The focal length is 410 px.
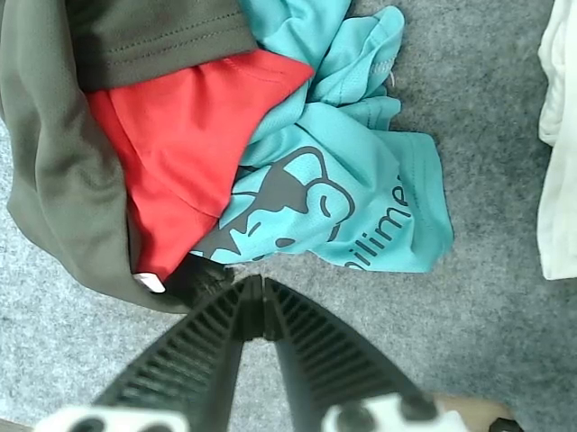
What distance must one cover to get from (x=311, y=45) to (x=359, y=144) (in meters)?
0.061

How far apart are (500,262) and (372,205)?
0.277 feet

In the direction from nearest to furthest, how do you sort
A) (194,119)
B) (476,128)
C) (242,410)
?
(194,119)
(476,128)
(242,410)

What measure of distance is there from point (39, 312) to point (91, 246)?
129 millimetres

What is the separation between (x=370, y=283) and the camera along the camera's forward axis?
249 mm

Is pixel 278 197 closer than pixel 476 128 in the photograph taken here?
Yes

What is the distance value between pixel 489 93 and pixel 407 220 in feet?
0.284

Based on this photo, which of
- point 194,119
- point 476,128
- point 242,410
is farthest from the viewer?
point 242,410

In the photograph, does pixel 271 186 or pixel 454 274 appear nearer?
pixel 271 186

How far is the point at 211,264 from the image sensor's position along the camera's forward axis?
253 millimetres

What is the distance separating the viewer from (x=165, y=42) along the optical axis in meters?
0.195

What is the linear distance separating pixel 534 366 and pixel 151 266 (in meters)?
0.225

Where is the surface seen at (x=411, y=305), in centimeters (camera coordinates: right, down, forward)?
(7.5, 5.4, 24.7)

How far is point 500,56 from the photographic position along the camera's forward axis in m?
0.225

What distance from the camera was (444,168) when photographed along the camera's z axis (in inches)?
9.29

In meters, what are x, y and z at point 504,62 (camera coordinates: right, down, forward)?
(0.120, -0.085, 0.225)

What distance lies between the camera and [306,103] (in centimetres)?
20.4

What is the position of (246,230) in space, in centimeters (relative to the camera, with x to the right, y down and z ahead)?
(-2.1, 0.7, 21.1)

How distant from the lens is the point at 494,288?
0.781 ft

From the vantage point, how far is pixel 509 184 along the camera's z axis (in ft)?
0.758

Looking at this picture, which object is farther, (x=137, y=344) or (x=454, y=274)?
(x=137, y=344)

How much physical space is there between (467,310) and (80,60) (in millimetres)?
243

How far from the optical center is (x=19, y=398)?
29.8cm
